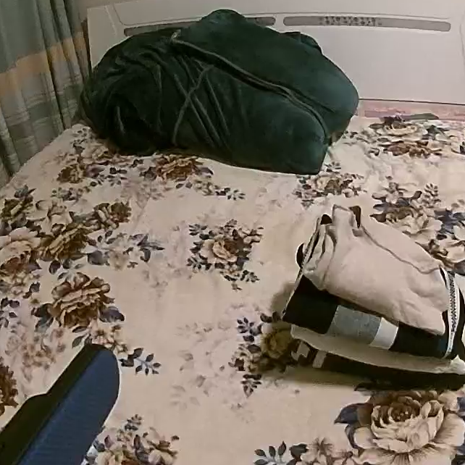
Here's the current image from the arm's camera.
If an object sitting exactly at the photo's centre swapped places with the white cloth at (x=365, y=262), which way would that object move, left or right?
Answer:
Right.
Rotating the image by a full turn, which half holds the white cloth at (x=365, y=262), left or right?
Answer:
Right.
